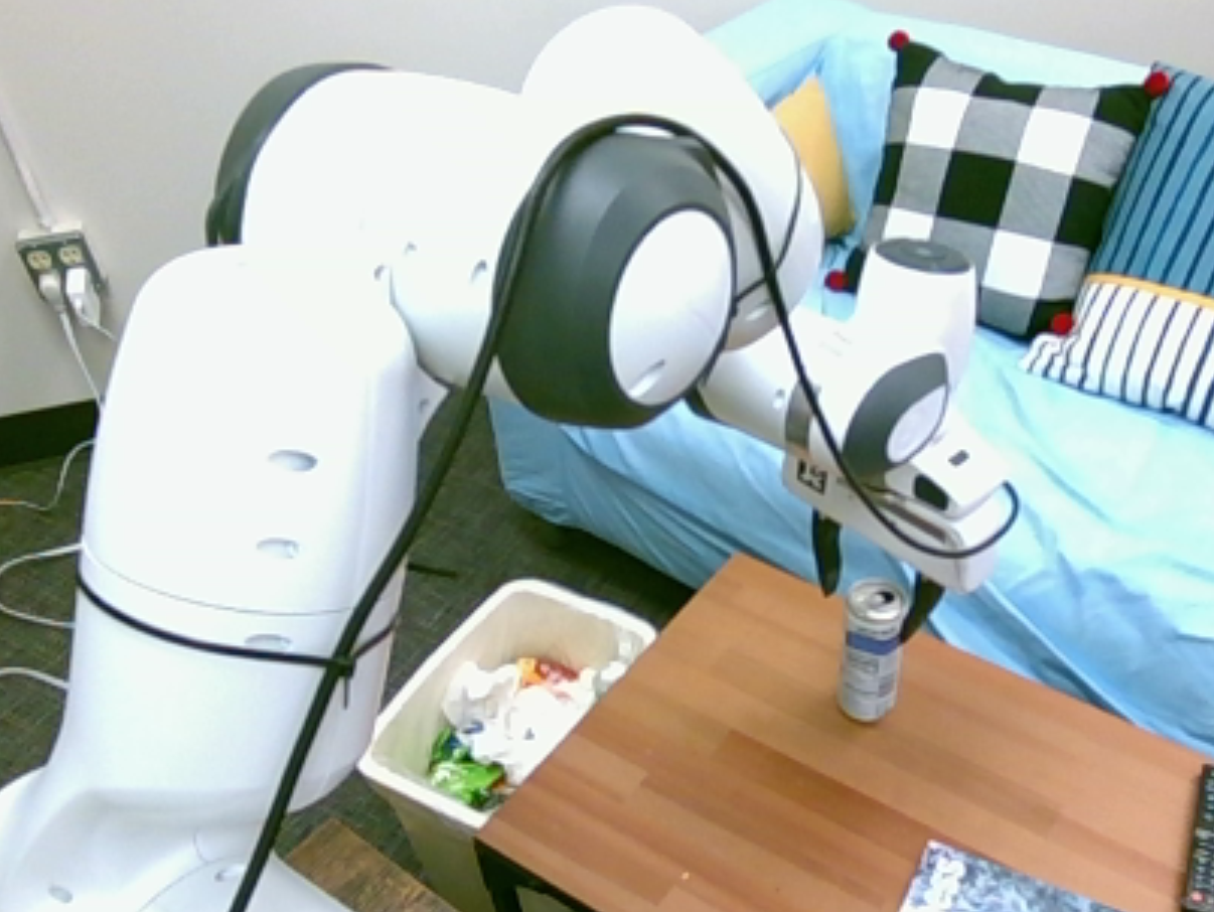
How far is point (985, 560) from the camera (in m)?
0.915
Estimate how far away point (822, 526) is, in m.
1.026
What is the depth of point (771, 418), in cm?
80.1
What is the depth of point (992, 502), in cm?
90.2
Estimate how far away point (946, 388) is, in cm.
80.8
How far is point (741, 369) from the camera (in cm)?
80.2
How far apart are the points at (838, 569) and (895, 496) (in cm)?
14.3
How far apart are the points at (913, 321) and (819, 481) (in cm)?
22.3
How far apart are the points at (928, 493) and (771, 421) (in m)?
0.150
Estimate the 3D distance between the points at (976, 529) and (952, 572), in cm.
4.7
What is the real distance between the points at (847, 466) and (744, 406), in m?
0.084
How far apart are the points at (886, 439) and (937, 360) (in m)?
0.071
